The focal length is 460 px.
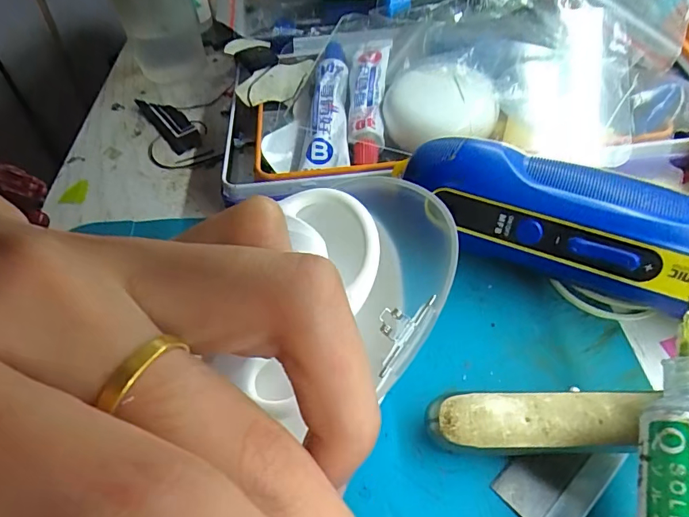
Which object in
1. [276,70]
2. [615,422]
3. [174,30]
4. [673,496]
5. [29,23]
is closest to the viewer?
[673,496]

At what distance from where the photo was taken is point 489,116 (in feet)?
0.634

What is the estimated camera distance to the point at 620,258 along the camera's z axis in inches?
4.84

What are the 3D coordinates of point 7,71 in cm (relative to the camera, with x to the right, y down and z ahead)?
(-43.2, -23.9, 58.5)

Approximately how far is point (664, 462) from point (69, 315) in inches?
4.41

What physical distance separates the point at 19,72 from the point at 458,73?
633 millimetres

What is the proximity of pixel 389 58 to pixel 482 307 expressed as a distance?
13.9 centimetres

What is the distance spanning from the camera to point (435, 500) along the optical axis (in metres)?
0.114

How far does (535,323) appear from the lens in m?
0.145

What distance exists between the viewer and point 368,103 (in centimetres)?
20.0

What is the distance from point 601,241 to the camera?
12.4cm

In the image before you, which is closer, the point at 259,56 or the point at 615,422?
the point at 615,422

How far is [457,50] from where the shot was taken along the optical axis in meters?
0.201

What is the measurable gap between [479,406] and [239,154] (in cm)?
15.3

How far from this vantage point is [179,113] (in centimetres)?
23.2

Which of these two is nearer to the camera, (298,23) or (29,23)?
(298,23)

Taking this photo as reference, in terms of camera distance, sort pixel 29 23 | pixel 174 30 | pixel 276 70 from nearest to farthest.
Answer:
pixel 276 70
pixel 174 30
pixel 29 23

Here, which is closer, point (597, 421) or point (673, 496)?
point (673, 496)

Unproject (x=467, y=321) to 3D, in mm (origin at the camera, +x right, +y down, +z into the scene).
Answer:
(40, 20, 147)

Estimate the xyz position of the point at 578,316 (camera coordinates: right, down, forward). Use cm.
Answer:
(7.4, 1.8, 14.4)

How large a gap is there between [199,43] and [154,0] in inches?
1.43

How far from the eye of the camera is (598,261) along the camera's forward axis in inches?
4.94

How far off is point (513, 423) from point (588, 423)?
0.055ft
